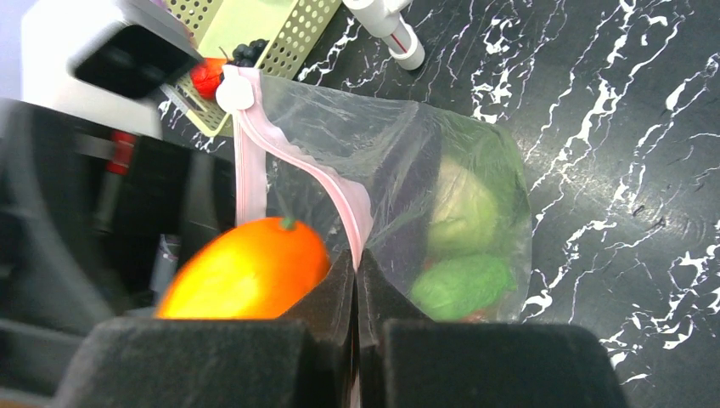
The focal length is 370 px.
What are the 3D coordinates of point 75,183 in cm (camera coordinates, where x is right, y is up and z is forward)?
(-10.5, 0.9, 13.5)

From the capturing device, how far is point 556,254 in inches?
15.56

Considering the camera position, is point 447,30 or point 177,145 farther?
point 447,30

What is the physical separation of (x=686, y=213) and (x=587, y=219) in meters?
0.082

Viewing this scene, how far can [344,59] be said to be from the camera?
49.4 centimetres

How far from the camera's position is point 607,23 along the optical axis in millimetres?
374

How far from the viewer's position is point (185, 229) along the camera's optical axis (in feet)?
0.662

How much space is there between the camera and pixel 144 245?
0.178 meters

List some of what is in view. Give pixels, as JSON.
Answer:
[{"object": "bag", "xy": [382, 144]}]

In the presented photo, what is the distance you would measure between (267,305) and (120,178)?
0.093 metres

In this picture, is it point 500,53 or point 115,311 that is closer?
point 115,311

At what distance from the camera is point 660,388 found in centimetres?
35.9

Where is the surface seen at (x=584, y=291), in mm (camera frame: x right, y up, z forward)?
(236, -89, 385)

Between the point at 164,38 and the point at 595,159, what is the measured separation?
39.7 centimetres

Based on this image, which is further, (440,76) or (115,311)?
(440,76)

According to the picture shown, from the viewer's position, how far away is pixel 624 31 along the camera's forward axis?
36.9 centimetres

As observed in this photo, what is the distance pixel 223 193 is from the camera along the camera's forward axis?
8.31 inches

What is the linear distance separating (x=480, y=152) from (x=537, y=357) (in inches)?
15.73
